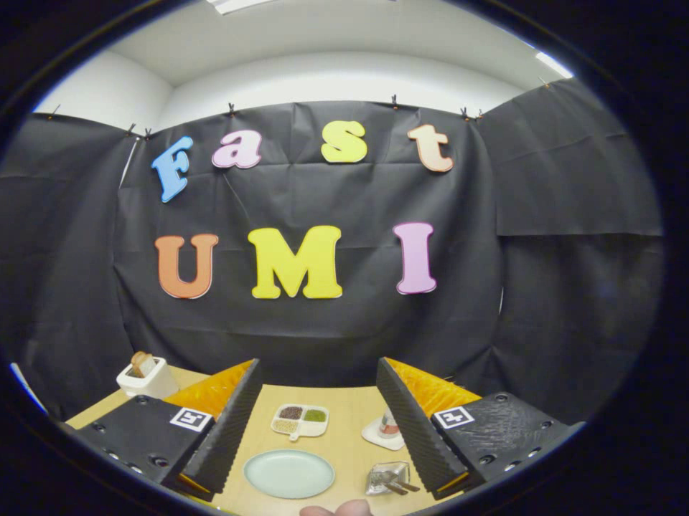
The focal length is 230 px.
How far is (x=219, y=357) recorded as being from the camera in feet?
2.501

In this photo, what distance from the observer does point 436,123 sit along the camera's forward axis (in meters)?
0.938

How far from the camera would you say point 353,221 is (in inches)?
34.75

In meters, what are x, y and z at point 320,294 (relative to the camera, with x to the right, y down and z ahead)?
(-0.088, 0.156, 0.842)

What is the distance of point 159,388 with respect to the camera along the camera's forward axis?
0.374 m

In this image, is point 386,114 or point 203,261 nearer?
point 203,261

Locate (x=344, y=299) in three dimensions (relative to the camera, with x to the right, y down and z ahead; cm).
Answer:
(0.0, 17.5, 84.8)

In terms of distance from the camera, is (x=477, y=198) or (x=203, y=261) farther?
(x=477, y=198)

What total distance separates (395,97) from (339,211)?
84.7 centimetres

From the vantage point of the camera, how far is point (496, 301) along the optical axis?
0.888 metres

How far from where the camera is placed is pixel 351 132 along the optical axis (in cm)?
91.3

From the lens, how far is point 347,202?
34.94 inches

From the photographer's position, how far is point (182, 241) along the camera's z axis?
2.538 ft

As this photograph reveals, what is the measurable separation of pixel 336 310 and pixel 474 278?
61.4 cm

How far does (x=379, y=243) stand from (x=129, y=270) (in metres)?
1.135

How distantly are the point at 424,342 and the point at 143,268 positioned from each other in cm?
128.8

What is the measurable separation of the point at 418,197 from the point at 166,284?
45.27 inches

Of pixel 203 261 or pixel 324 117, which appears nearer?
pixel 203 261

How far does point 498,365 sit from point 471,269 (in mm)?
550

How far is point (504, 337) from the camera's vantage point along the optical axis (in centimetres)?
80.5

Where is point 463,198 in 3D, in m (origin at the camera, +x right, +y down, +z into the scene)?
(0.548, -0.309, 0.926)
